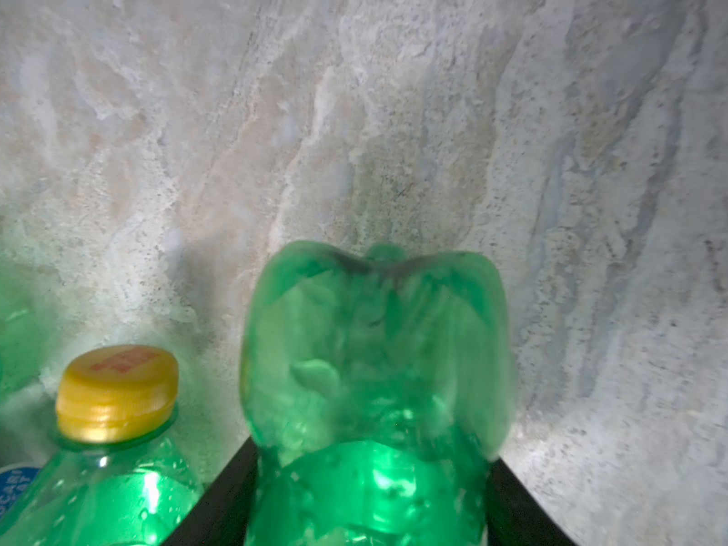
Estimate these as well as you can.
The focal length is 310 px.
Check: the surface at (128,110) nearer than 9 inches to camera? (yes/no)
yes
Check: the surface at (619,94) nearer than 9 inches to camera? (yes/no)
yes
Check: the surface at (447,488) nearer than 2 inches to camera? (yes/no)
no
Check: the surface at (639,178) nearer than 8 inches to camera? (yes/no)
yes
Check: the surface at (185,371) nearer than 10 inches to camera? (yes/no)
yes
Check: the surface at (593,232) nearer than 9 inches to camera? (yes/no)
yes
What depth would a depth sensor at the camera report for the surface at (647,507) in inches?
4.2 inches
